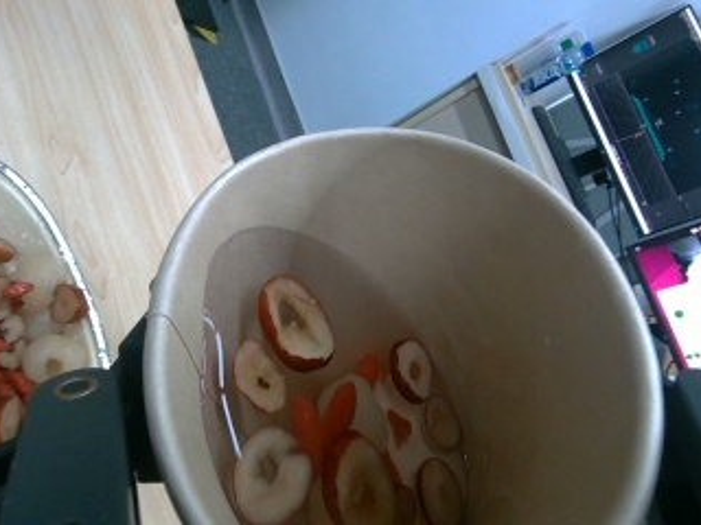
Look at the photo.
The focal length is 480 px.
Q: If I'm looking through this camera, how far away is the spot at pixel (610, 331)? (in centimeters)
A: 8.0 centimeters.
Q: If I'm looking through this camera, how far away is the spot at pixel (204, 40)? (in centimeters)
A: 153.1 centimeters.
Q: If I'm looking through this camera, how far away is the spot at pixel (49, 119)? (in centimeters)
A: 34.9 centimeters.
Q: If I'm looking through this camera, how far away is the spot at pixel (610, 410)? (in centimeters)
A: 7.5 centimeters.
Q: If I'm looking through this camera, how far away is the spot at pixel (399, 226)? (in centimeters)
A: 11.8 centimeters.
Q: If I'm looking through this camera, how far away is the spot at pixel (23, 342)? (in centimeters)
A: 18.0 centimeters.
